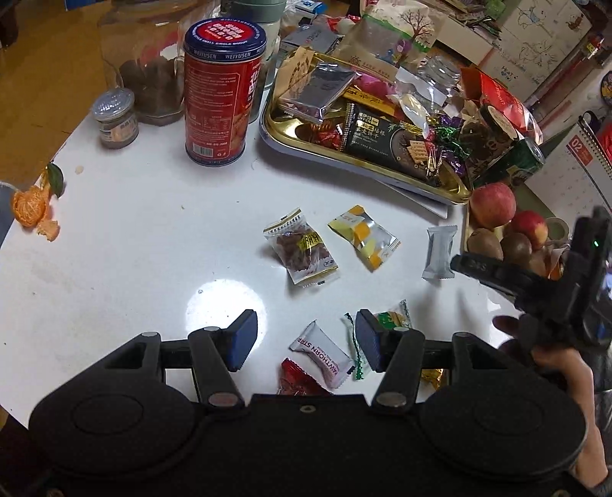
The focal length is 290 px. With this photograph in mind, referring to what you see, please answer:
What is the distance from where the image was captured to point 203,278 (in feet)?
0.847

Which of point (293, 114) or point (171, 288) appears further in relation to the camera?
point (293, 114)

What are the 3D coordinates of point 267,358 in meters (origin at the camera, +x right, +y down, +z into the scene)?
(-0.038, 0.100, 0.247)

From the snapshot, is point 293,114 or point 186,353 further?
point 293,114

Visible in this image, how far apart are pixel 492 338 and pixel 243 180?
1.293 feet

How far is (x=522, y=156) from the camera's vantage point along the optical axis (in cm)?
32.9

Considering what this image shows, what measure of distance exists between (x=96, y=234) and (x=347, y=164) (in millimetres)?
286

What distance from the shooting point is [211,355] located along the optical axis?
0.266ft

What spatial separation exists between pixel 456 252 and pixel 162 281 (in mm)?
370

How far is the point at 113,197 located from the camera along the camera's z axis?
25.8 cm

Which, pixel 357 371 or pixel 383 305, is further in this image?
pixel 383 305

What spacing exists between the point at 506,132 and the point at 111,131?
535mm

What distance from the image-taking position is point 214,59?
182 mm

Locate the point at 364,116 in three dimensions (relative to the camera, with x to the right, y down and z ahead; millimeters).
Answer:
(63, -150, 294)

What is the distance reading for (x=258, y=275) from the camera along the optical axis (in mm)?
276

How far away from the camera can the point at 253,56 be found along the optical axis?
0.195 meters

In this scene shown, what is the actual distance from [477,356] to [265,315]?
0.686 feet

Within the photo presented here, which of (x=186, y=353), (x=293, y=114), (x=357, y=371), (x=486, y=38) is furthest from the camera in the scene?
(x=486, y=38)

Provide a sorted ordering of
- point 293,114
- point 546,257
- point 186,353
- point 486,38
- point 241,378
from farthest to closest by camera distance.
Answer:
point 486,38 > point 546,257 > point 293,114 > point 241,378 > point 186,353

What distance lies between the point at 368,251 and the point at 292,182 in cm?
11.9

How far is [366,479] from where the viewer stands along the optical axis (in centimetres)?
3.8

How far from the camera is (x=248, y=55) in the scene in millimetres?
191

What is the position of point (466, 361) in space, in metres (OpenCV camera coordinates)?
(0.048, 0.034, 0.073)
